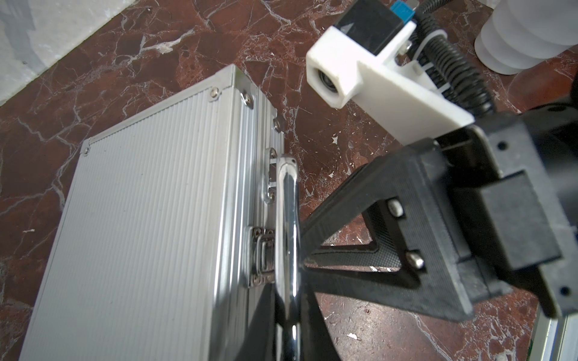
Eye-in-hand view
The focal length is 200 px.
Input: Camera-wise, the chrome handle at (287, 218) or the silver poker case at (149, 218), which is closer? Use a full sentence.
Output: Between the chrome handle at (287, 218) and the silver poker case at (149, 218), the one more in the foreground is the chrome handle.
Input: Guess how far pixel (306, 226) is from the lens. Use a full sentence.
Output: The depth of pixel (306, 226) is 10.9 centimeters.
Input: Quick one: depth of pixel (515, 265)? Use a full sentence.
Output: Along the camera's viewing axis, pixel (515, 265) is 6.4 centimeters out.
